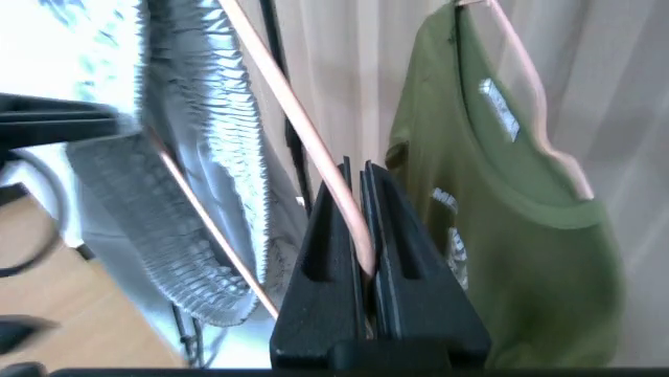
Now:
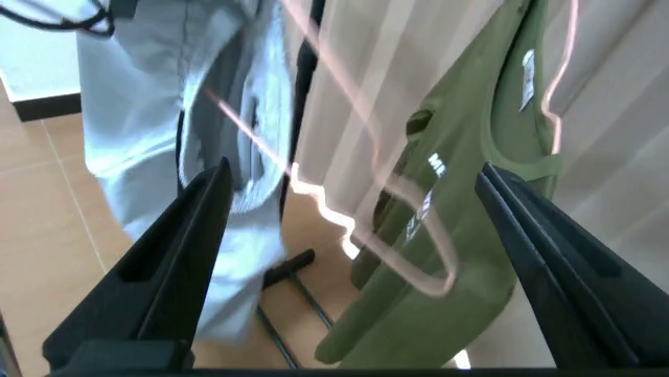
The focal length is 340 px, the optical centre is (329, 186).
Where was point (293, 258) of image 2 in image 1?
hidden
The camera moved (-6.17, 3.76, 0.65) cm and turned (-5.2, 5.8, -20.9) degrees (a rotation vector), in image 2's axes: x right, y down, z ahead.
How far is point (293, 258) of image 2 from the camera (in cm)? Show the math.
Match in image 1: hidden, so can't triangulate
Depth: about 120.5 cm
